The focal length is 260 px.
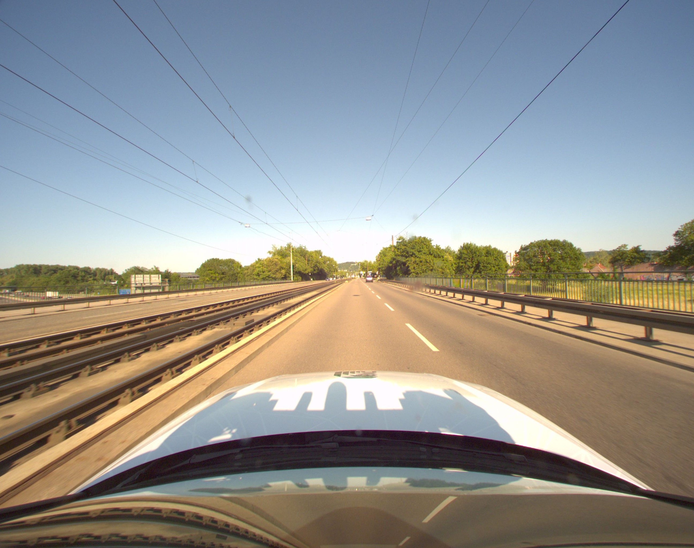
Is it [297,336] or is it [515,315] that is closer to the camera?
[297,336]

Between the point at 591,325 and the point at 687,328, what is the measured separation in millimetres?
2600

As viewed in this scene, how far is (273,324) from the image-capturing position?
24.9ft

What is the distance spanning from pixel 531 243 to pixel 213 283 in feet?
264

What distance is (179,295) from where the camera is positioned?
24.7 metres

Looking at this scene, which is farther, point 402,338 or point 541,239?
point 541,239

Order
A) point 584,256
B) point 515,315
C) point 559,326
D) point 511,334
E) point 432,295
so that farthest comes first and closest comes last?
1. point 584,256
2. point 432,295
3. point 515,315
4. point 559,326
5. point 511,334

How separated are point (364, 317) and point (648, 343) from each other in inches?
272

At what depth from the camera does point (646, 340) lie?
5.35 meters

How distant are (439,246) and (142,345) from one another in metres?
57.7

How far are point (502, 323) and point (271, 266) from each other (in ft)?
240

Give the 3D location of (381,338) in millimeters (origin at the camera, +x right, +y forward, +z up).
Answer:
(737, 6351, -1593)

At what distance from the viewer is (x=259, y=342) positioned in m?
5.51

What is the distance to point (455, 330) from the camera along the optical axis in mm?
7018

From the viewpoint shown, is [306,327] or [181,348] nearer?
[181,348]

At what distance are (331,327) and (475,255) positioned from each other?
79.8 metres

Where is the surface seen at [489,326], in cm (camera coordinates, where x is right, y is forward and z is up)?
(406, 769, -158)

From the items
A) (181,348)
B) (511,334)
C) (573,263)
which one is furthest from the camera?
(573,263)

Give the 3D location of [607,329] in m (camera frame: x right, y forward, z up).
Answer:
(6.35, 6.45, -1.40)

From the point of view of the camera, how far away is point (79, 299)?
1524 cm

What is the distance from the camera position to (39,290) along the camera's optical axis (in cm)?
1632

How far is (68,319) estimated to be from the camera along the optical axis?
10941mm

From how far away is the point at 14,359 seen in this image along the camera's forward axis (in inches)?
212
